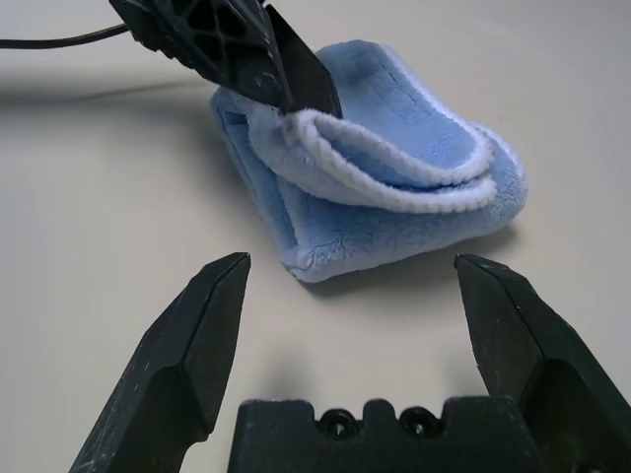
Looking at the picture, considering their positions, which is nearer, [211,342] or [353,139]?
[211,342]

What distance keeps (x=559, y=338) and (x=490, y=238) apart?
0.16 meters

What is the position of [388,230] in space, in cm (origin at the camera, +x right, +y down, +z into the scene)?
(3.6, -0.4, 18.1)

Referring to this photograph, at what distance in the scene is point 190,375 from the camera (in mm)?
77

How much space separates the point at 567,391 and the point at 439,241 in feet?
0.39

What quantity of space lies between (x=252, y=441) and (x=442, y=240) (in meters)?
0.15

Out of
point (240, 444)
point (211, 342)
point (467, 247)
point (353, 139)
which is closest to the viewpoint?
point (240, 444)

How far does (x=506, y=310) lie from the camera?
0.09 m

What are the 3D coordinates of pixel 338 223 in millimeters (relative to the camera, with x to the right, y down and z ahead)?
(13, -7, 183)

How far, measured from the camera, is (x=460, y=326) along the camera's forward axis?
0.18 meters

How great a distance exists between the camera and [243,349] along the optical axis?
163mm

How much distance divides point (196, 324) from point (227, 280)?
0.80 inches

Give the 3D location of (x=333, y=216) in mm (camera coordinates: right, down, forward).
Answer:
(11, -10, 184)

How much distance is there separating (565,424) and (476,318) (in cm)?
3.5

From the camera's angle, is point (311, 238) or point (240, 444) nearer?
point (240, 444)

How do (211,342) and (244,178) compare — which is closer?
(211,342)

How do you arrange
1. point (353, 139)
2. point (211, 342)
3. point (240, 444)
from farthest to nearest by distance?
point (353, 139) > point (211, 342) > point (240, 444)

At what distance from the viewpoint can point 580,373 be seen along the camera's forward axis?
0.07 meters

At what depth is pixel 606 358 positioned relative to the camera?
0.18 meters

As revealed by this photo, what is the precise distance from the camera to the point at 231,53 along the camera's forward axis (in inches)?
6.22

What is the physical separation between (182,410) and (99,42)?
0.36 metres

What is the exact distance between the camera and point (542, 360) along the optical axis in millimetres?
75

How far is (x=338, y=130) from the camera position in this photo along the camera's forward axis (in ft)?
0.50
